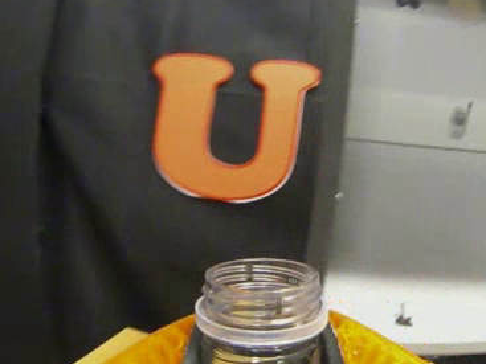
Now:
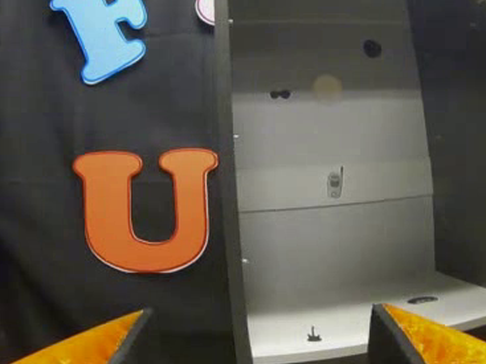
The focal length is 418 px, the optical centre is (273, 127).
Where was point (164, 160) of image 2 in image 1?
[258, 71]
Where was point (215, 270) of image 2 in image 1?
[295, 205]
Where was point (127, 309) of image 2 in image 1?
[184, 237]
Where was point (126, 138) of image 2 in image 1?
[219, 42]
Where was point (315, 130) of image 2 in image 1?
[446, 54]
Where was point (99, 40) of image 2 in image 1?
out of view
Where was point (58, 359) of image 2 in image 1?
on the gripper
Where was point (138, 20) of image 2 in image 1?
out of view
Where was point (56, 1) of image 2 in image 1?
out of view
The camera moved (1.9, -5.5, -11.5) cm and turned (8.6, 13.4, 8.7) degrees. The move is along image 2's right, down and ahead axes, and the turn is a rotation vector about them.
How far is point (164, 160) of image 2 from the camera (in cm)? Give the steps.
Match in image 1: (258, 71)
Lens distortion: too large to triangulate
Estimated depth ≈ 81.2 cm
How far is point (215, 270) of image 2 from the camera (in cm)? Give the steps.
Match in image 1: (295, 205)
Lens distortion: too large to triangulate
Estimated depth ≈ 76.3 cm
